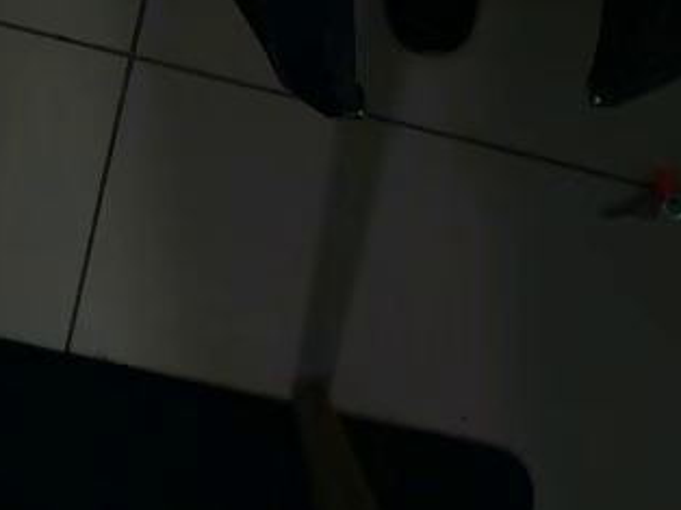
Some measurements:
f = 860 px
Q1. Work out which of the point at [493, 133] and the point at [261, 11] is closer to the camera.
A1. the point at [261, 11]

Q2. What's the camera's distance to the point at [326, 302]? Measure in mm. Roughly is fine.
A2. approx. 701 mm

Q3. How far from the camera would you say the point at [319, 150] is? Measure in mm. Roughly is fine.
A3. approx. 682 mm

